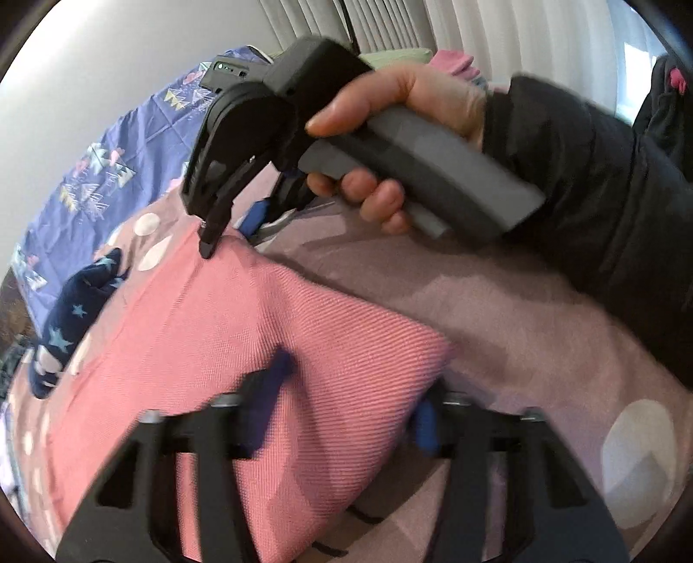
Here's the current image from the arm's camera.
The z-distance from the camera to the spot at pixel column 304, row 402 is 9.2 cm.
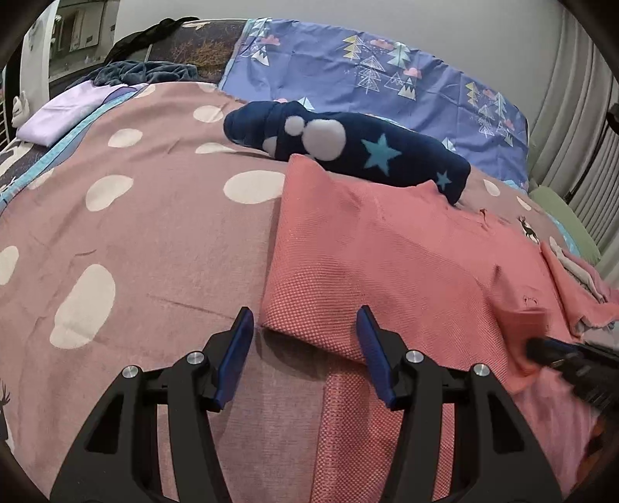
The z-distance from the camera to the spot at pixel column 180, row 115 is 38.9 cm.
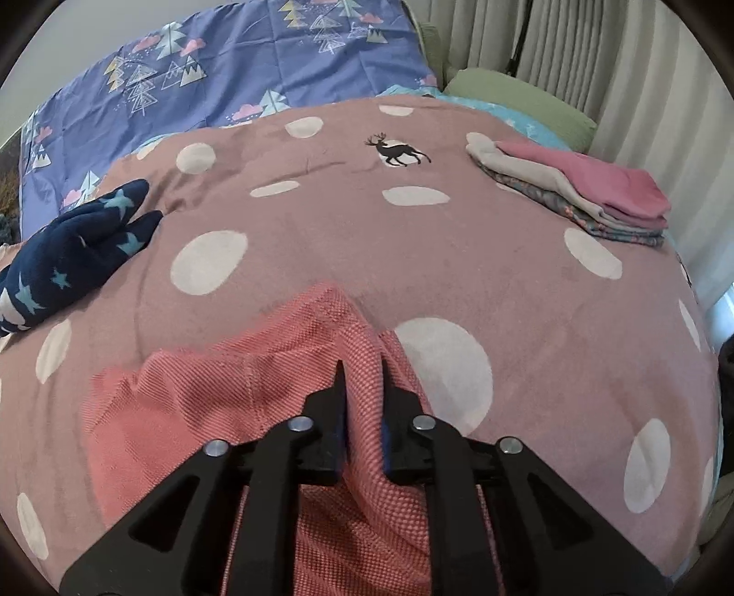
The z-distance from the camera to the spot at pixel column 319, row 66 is 63.3 cm.
